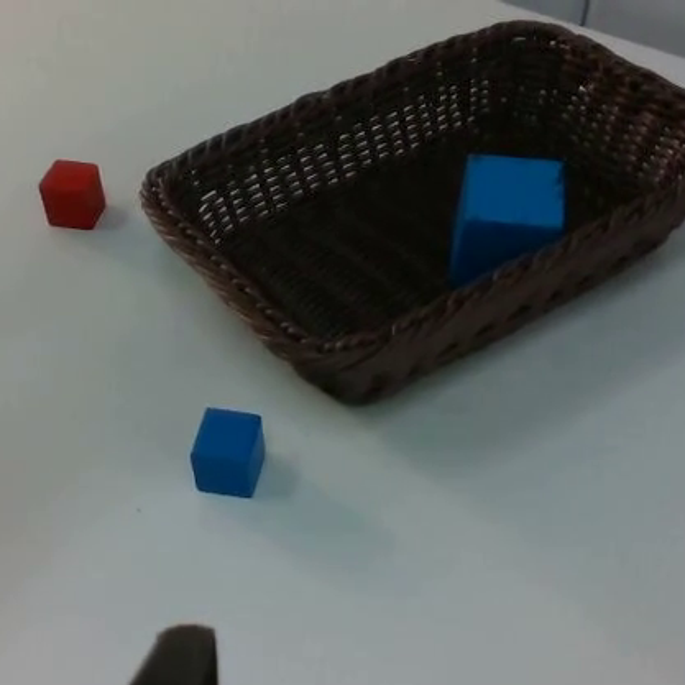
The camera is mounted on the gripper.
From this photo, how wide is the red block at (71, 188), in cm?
3.7 cm

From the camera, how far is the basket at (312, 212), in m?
0.598 m

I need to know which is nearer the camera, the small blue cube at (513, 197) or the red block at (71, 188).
The small blue cube

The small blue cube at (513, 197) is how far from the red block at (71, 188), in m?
0.260 m

